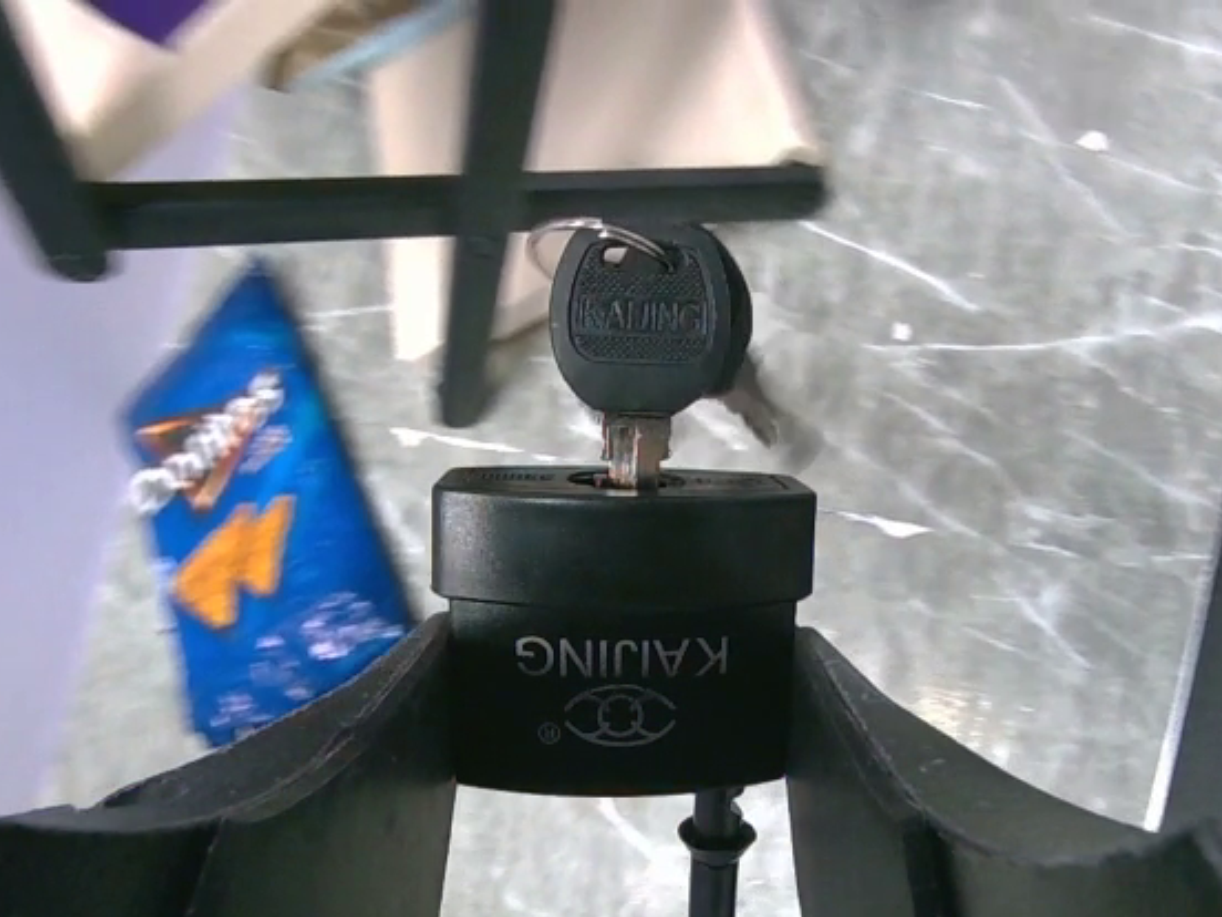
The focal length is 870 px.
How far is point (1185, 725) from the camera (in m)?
0.311
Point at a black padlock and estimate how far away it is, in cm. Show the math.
Position in the image: (625, 625)
Edge pixels: (451, 628), (794, 636)
Apparent span = √((794 − 451)² + (636 − 628)²) = 343 px
Actual span ≈ 5.1 cm
Distance = focal length × actual span ÷ apparent span = 870 × 5.1 ÷ 343 = 12.9 cm
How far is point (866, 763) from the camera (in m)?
0.090
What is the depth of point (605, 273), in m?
0.127
